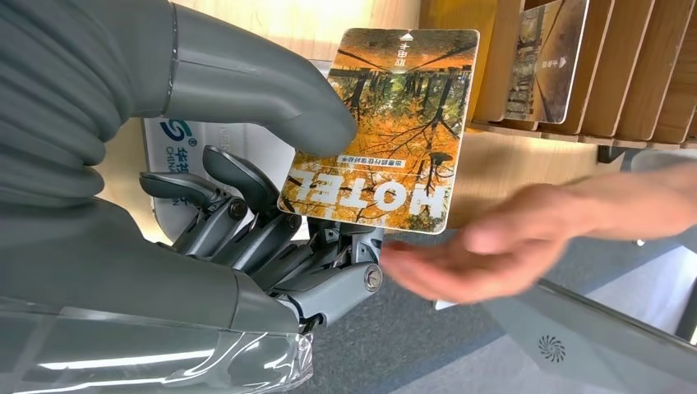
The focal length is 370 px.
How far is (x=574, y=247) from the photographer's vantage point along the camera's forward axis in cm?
203.2

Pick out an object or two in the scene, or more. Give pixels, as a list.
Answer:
- hotel card (382,126)
